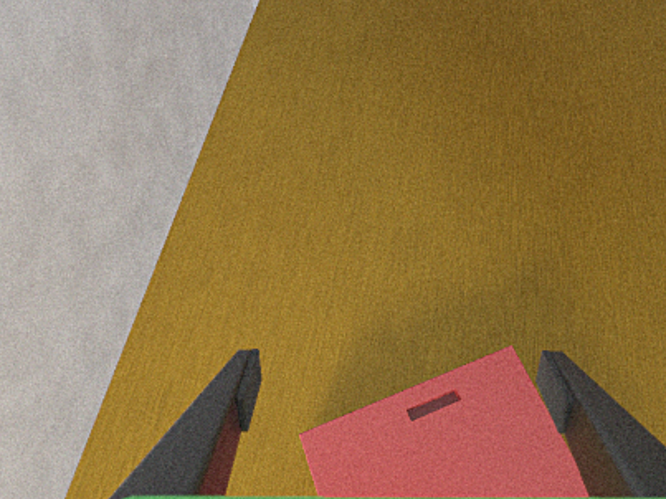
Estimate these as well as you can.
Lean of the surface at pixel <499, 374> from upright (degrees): 90 deg
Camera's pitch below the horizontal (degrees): 62 deg
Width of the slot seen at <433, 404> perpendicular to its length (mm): 7 mm
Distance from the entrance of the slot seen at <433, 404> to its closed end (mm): 8 mm
